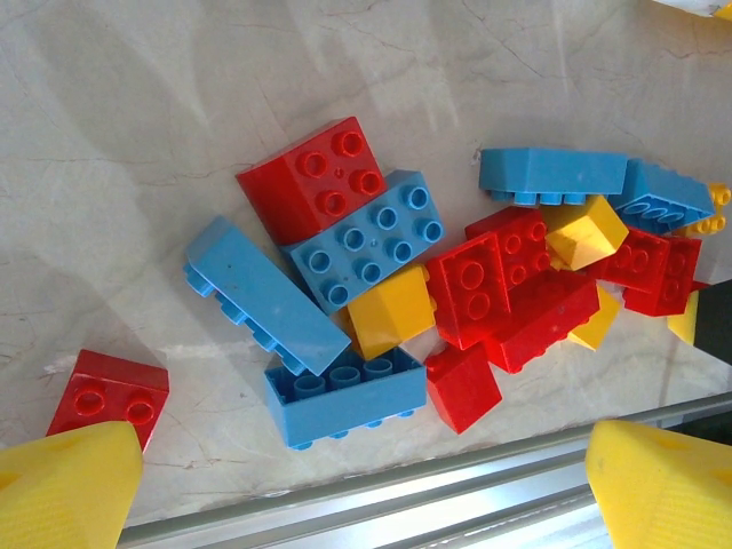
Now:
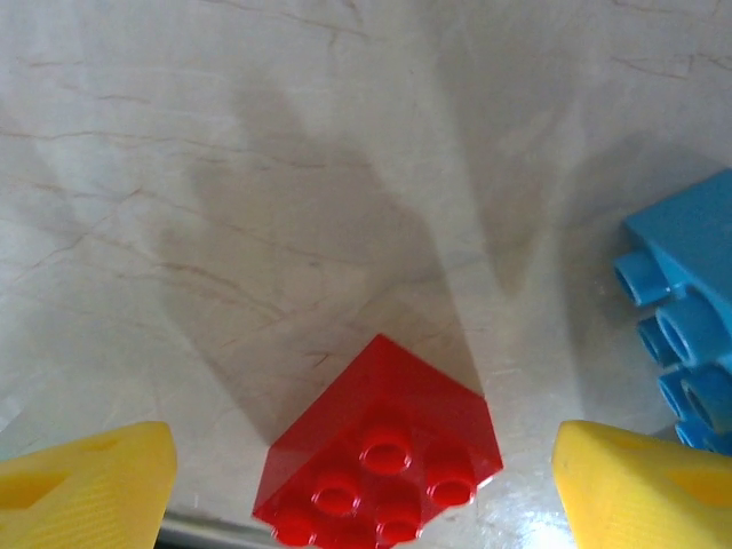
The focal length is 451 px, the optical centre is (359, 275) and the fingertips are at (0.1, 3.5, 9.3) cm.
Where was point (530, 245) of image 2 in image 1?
[145, 273]
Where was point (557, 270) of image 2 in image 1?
[167, 283]
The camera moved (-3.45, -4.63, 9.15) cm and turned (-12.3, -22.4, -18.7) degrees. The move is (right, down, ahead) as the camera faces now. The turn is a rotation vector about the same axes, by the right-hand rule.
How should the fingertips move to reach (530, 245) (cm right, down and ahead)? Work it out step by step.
Same point in image 1: (145, 273)
Lens distortion: small
With the camera's turn undone = (145, 273) rotated by (12.3, 22.4, 18.7) degrees = (356, 142)
Disparity in x = 356 − 530 = -174 px
Pixels from centre = 356 − 359 = -3 px
Depth = (focal length × move right − pixels from centre × move ahead) ÷ disparity = (451 × (-3.45) − (-3) × 9.15) ÷ (-174) = (-1555.95 − (-27.45)) ÷ (-174) = -1528.5 ÷ (-174) = 8.8 cm
Right of the camera = (x − centre x) × depth ÷ focal length = (530 − 359) × 8.8 ÷ 451 = 3.3 cm
Down from the camera = (y − centre y) × depth ÷ focal length = (245 − 275) × 8.8 ÷ 451 = -0.6 cm
Offset = (right, down, depth) − fingertips = (3.3, -0.6, 8.8) − (0.1, 3.5, 9.3) = (3.2, -4.1, -0.5) cm
If I closed now, would that point be between the fingertips? no
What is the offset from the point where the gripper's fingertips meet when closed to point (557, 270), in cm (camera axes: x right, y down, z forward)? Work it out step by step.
Same point in image 1: (167, 283)
Lens distortion: small
With the camera's turn undone = (167, 283) rotated by (12.3, 22.4, 18.7) degrees = (371, 157)
Disparity in x = 371 − 557 = -186 px
Pixels from centre = 371 − 359 = 12 px
Depth = (focal length × move right − pixels from centre × move ahead) ÷ disparity = (451 × (-3.45) − 12 × 9.15) ÷ (-186) = (-1555.95 − 109.8) ÷ (-186) = -1665.75 ÷ (-186) = 9.0 cm
Right of the camera = (x − centre x) × depth ÷ focal length = (557 − 359) × 9.0 ÷ 451 = 4.0 cm
Down from the camera = (y − centre y) × depth ÷ focal length = (270 − 275) × 9.0 ÷ 451 = -0.1 cm
Offset = (right, down, depth) − fingertips = (4.0, -0.1, 9.0) − (0.1, 3.5, 9.3) = (3.9, -3.6, -0.3) cm
If I closed now, would that point be between the fingertips? no
